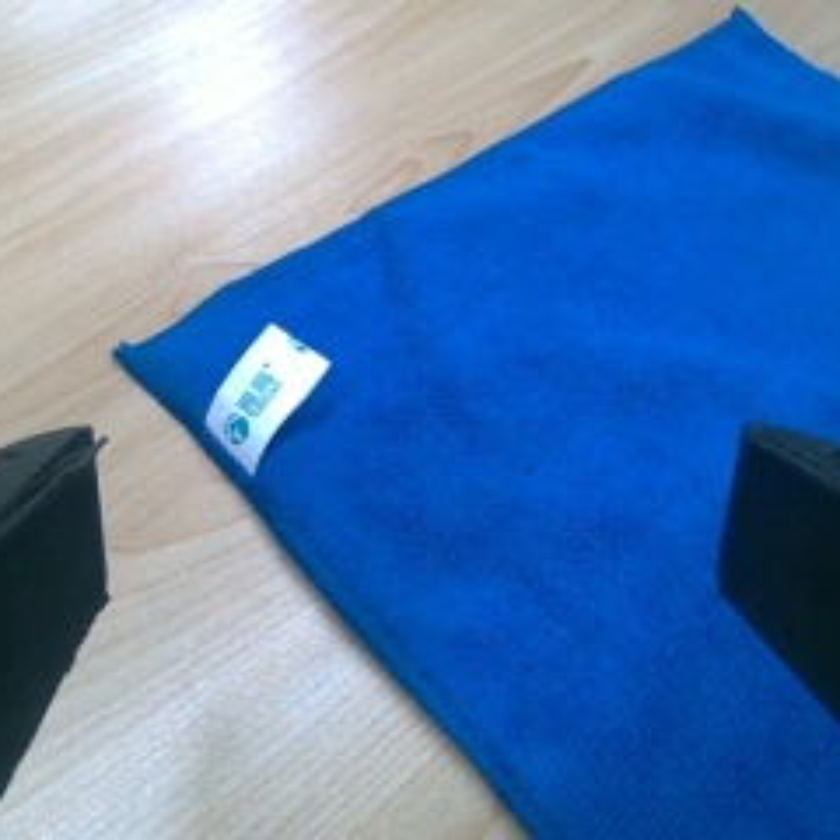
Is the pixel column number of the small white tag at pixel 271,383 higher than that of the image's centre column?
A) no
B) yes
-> A) no
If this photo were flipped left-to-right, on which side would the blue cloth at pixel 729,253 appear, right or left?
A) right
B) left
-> B) left
